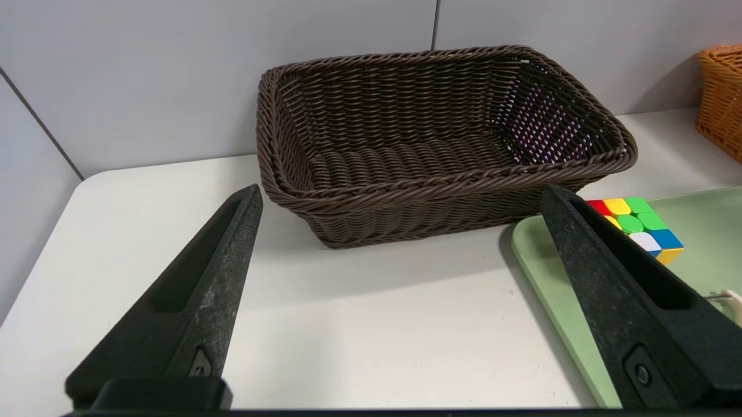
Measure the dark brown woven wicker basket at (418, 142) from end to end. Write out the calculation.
True span ≈ 29.6 cm
Edge pixels: (259, 162), (614, 117)
Span in pixels = √((614 − 259)² + (162 − 117)²) = 358 px
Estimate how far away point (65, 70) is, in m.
0.35
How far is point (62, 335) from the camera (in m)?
0.29
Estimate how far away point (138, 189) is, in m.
0.41
